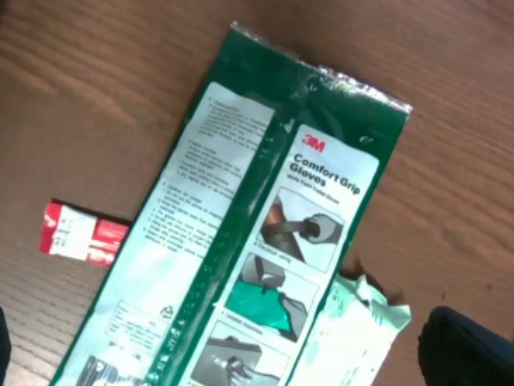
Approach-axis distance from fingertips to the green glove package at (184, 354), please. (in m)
0.133 m
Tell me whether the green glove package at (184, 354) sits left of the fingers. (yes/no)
yes
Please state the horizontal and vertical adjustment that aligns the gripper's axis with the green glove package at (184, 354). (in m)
left 0.016 m and down 0.155 m
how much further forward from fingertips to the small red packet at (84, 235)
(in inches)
7.2 in
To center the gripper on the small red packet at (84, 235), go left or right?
left
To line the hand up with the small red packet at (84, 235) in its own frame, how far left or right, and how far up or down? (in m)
left 0.084 m and down 0.100 m
